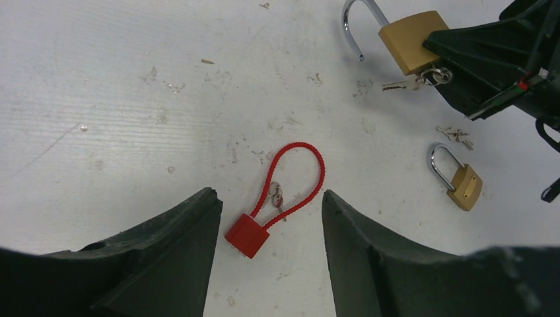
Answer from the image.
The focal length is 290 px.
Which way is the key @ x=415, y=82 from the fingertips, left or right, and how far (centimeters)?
Seen from the wrist camera, the key @ x=415, y=82 is offset from the fingertips by 14.5 cm to the right.

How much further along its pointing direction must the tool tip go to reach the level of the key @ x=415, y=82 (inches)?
Along where the gripper points, the separation between its tips and the key @ x=415, y=82 is 6.8 in.

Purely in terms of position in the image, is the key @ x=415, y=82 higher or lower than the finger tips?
In the image, the key @ x=415, y=82 appears higher than the finger tips.

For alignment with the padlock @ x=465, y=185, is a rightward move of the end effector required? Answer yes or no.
yes

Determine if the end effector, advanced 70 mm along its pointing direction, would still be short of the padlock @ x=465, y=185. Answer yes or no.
yes

